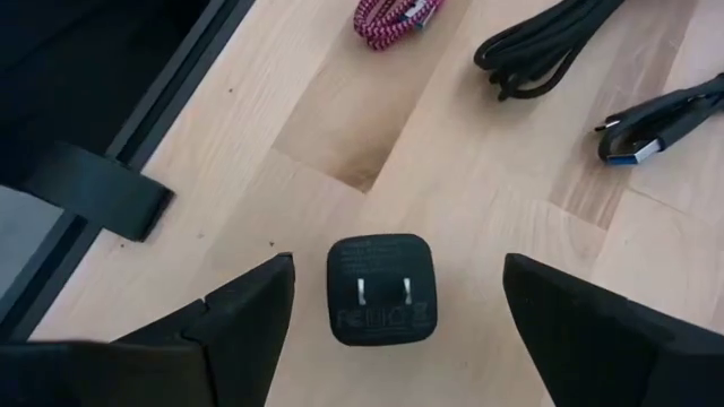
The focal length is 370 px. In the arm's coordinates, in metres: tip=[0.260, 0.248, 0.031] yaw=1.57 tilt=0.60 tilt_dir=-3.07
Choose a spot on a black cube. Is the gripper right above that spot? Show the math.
Black cube: at (382, 288)
Going straight down, the gripper lands at: (398, 268)
Offset right in the image ≈ -0.005 m
Offset up in the image ≈ -0.006 m
Image right, in the arm's axes = (cos(yaw), sin(yaw)) = (cos(1.57), sin(1.57)) = (0.001, 1.000)
Image up, in the arm's axes = (-sin(yaw), cos(yaw)) = (-1.000, 0.001)
Move = offset right × image right + offset up × image up = -0.005 × (0.001, 1.000) + (-0.006) × (-1.000, 0.001) = (0.006, -0.005) m
New position = tip + move = (0.260, 0.248) + (0.006, -0.005) = (0.266, 0.243) m
Length of the move = √(0.006² + (-0.005)²) = 0.008 m
Lined up (within 0.02 m)? 0.008 < 0.02, so yes
